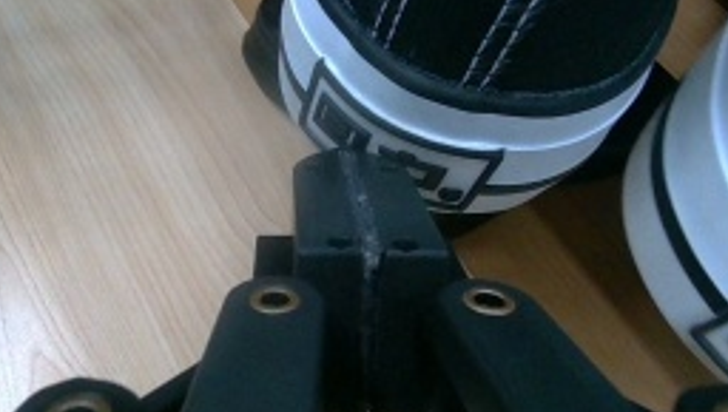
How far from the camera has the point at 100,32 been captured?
0.361 m

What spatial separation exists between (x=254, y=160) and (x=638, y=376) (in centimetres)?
22.2

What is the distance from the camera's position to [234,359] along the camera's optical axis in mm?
64

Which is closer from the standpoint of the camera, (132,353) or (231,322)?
(231,322)

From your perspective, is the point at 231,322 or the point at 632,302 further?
the point at 632,302

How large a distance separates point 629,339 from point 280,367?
309 mm

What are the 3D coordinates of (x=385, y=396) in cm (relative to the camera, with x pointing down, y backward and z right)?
(2.6, -8.6, 0.3)

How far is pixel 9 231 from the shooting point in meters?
0.290

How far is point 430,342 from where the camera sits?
3.12 inches

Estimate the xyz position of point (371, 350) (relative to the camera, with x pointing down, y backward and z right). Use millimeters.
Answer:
(20, -86, 1)

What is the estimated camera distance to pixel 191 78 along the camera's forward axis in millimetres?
358

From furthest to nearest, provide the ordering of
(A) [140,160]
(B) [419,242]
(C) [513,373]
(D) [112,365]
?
(A) [140,160] > (D) [112,365] > (B) [419,242] > (C) [513,373]

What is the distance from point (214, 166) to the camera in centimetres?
33.3

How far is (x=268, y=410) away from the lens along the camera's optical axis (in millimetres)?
58

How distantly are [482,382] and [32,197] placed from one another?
0.299 m

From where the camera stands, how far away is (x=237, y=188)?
0.329 metres

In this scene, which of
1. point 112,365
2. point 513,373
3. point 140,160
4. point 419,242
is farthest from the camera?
point 140,160

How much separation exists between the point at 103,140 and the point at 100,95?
3.2cm

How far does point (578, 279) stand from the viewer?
345mm

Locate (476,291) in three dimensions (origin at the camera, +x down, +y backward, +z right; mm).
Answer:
(10, -79, 13)

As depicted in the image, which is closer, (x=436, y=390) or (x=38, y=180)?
(x=436, y=390)

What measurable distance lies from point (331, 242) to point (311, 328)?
0.018 m

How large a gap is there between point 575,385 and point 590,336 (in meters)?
0.285
